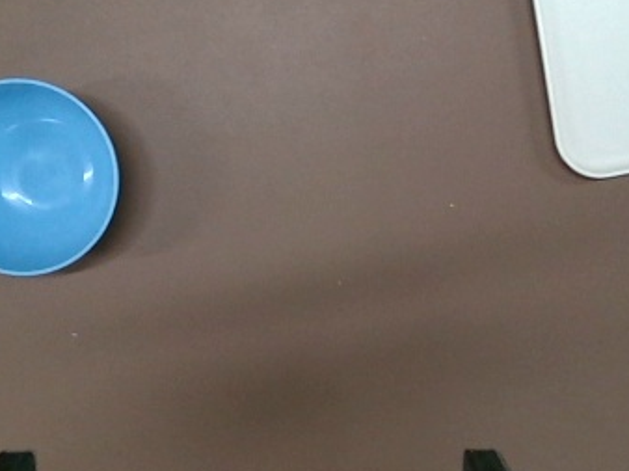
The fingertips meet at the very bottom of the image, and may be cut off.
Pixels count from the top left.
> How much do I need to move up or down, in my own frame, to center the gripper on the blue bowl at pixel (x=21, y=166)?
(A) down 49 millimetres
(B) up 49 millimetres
B
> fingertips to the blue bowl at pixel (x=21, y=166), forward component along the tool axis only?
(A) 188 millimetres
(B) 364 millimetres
B
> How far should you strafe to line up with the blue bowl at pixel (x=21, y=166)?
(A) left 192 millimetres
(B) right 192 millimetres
A
